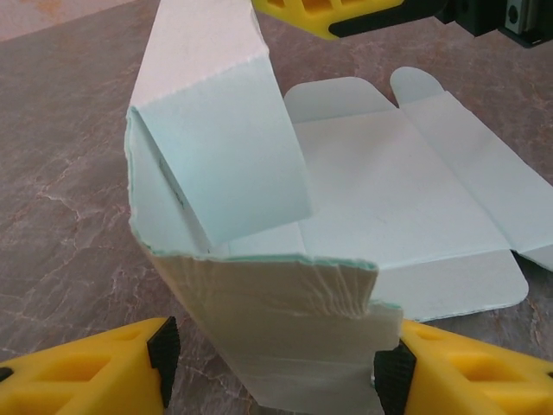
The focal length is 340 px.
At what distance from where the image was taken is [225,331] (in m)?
0.08

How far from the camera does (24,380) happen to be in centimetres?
6.0

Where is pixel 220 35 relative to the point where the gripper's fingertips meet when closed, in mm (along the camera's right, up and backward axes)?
(-16, 84, -3)

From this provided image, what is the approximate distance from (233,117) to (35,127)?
26.6cm

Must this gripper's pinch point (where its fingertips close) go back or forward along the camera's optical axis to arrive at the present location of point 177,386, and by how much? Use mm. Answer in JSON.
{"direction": "forward", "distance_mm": 40}

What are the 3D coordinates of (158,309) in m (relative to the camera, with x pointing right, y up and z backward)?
(-0.053, -0.047, -0.157)

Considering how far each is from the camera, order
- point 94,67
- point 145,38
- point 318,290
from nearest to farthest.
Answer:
point 318,290
point 94,67
point 145,38

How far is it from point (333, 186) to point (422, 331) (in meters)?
0.14

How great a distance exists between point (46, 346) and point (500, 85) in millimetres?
376

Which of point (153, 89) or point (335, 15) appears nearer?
point (153, 89)

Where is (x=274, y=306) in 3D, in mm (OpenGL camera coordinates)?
(0, -19, -67)

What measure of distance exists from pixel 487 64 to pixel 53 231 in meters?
0.39

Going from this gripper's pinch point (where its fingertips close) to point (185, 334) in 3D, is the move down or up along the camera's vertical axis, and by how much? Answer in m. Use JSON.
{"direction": "down", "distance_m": 0.020}

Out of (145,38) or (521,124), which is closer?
(521,124)

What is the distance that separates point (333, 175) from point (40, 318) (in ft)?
0.58

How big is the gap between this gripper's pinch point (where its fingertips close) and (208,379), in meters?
0.06

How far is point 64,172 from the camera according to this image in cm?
23.2

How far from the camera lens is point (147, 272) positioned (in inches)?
6.77

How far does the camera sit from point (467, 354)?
0.07 meters

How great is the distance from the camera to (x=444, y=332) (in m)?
0.08

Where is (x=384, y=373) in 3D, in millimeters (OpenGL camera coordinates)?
(29, -42, -86)

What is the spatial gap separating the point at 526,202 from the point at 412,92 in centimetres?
14.1

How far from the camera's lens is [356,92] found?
296 mm

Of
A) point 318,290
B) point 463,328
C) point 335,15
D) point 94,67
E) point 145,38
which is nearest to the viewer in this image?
point 318,290

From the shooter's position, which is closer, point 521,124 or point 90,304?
point 90,304

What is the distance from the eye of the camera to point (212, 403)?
0.422 ft

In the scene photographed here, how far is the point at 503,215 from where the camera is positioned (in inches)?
7.36
